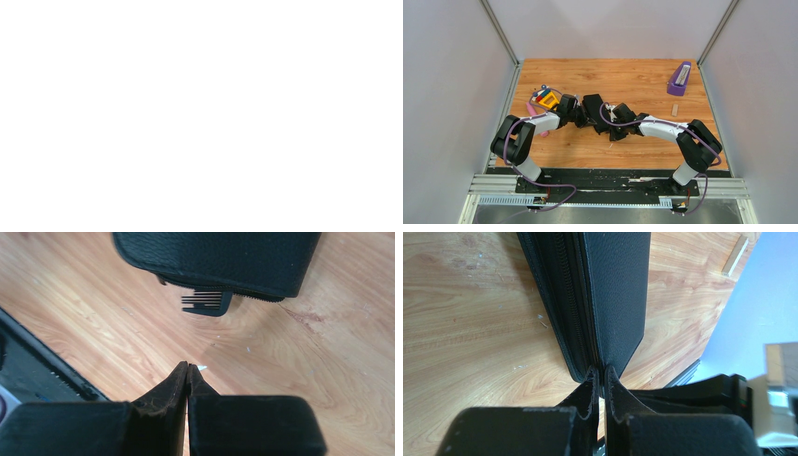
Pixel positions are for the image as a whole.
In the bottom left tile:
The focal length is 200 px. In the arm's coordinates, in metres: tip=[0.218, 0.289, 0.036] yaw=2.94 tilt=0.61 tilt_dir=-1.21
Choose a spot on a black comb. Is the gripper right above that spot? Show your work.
Black comb: at (208, 304)
Where the gripper would land: (198, 354)
Error right in the image ~ 0.012 m
Error up in the image ~ 0.045 m
Image right, in the arm's axes = (cos(yaw), sin(yaw)) = (cos(2.94), sin(2.94)) = (-0.980, 0.200)
Image up, in the arm's axes = (-sin(yaw), cos(yaw)) = (-0.200, -0.980)
Move = error right * image right + error up * image up = 0.012 * (-0.980, 0.200) + 0.045 * (-0.200, -0.980) = (-0.021, -0.042) m
Goal = tip + move = (0.218, 0.289) + (-0.021, -0.042) = (0.197, 0.247) m
Length of the move = sqrt((-0.021)**2 + (-0.042)**2) = 0.047 m
Lined up (within 0.02 m)? 0.047 >= 0.02, so no
